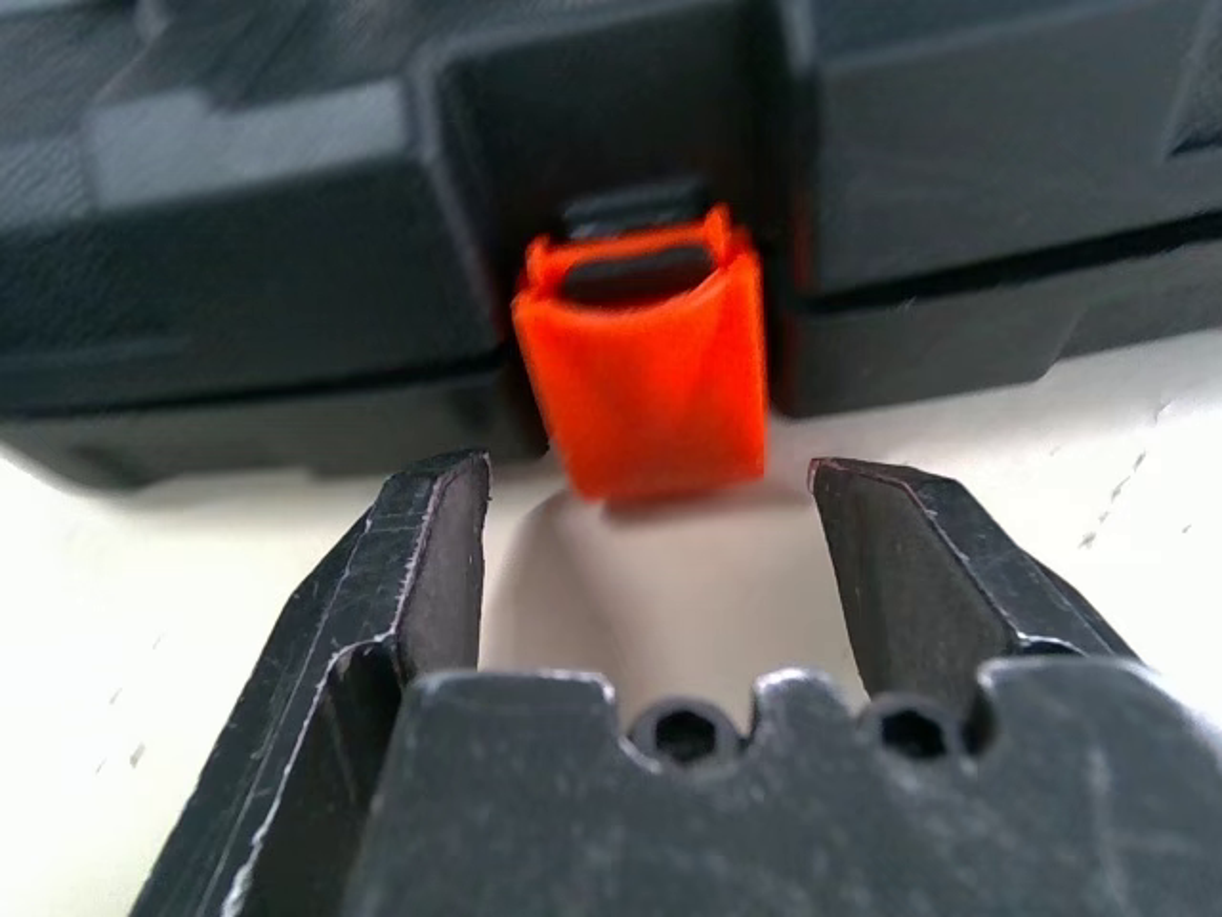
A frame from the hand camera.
(1) To grasp the small orange latch at (x=648, y=362), what opening width is needed?
Solution: Approx. 2.7 centimetres
(2) Give the depth of the small orange latch at (x=648, y=362) relative to the camera.
Solution: Approx. 8.4 centimetres
